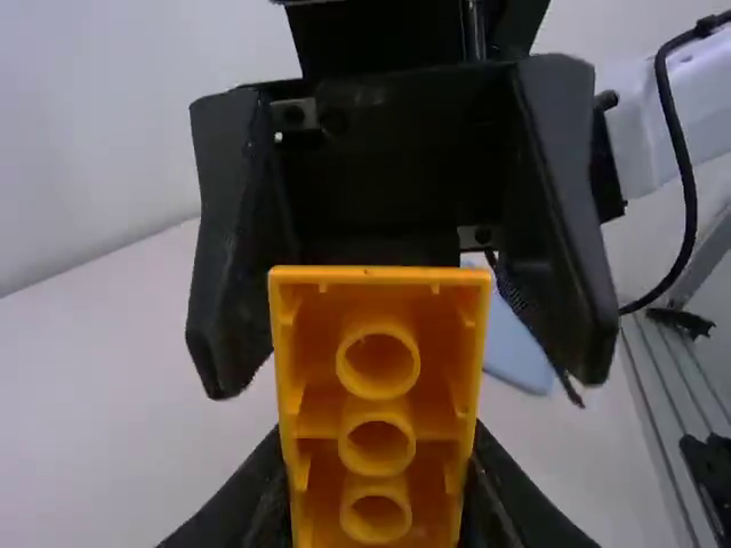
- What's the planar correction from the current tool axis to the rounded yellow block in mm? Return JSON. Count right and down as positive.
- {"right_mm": 0, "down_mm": -24}
